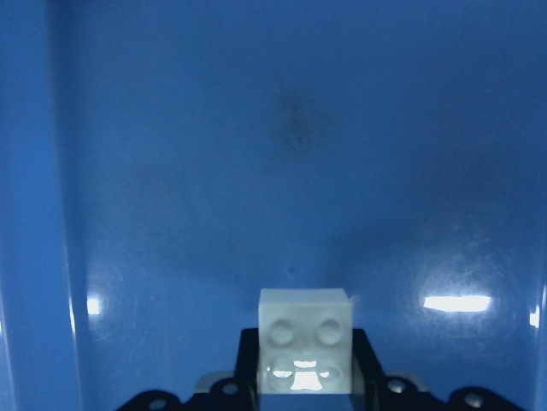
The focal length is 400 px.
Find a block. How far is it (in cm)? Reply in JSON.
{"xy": [304, 324], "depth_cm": 13.5}
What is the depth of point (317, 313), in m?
0.135
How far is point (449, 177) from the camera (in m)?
0.162
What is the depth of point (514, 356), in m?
0.172
